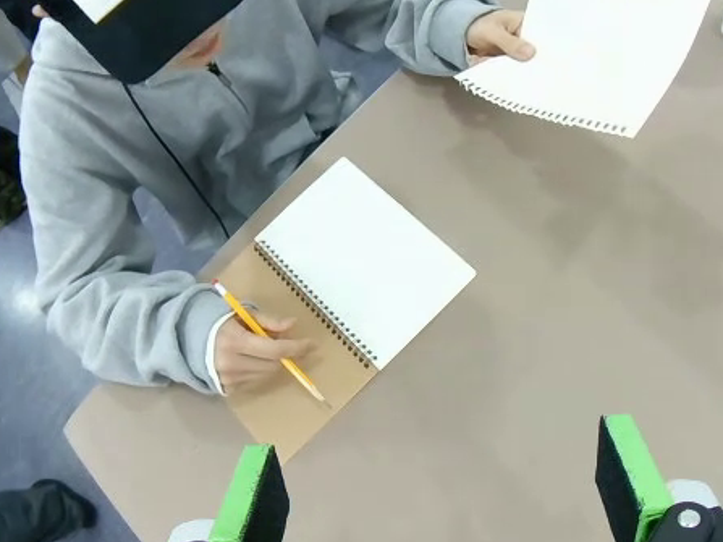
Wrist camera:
The photo places the spot at pixel <684, 523> at a depth of 89 mm.
Along the camera's viewing axis, the spot at pixel <274, 47> is 645 mm out.
The distance of the spot at pixel <673, 414> from the spot at pixel <274, 47> is about 587 mm.
Between the spot at pixel <118, 246> and the spot at pixel <684, 523>, the distance is 633 mm.
By my estimate, the spot at pixel <118, 246> is 623 mm from the camera.
The distance between the lens and the spot at pixel <350, 54> is 1862 mm.
